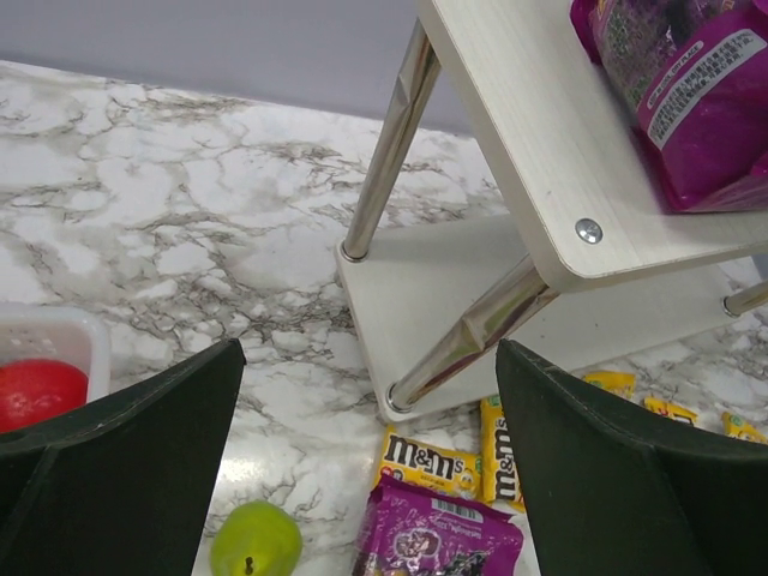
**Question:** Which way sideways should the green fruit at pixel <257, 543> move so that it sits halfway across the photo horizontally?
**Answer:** Right.

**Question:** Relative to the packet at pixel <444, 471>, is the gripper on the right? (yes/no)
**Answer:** No.

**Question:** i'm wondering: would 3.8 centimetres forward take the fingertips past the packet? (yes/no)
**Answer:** No.

